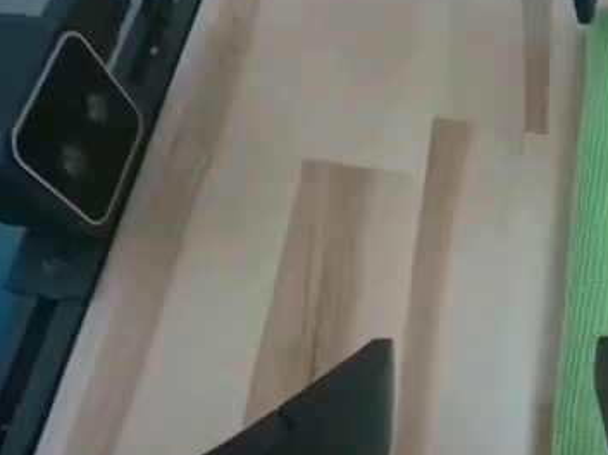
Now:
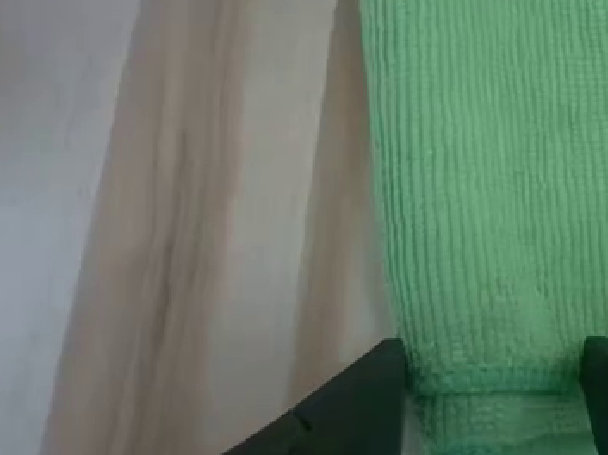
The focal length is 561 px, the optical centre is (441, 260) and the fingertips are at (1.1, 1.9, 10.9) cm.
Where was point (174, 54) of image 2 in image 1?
[320, 217]
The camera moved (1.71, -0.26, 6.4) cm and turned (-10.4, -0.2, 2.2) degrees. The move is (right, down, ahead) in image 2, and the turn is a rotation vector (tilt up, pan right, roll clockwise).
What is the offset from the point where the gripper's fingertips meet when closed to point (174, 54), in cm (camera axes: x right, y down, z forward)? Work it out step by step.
In image 1: (320, 217)
Lens distortion: small
Corrected for the turn = (320, 217) rotated by (10.4, 0.2, -2.2) degrees = (315, 117)
Shift in x = 315 - 174 = 141 px
Pixels from centre = 315 - 441 = -126 px
Depth = (focal length * move right - pixels from centre * move ahead) / shift = (561 * 1.71 - (-126) * 6.4) / 141 = (959.31 - (-806.4)) / 141 = 1765.71 / 141 = 12.5 cm
Right of the camera = (x - centre x) * depth / focal length = (174 - 441) * 12.5 / 561 = -5.9 cm
Down from the camera = (y - centre y) * depth / focal length = (54 - 260) * 12.5 / 561 = -4.6 cm
From the fingertips = (right, down, depth) - fingertips = (-5.9, -4.6, 12.5) - (1.1, 1.9, 10.9) = (-7.0, -6.5, 1.6) cm
If I closed now, would that point be between the fingertips? no
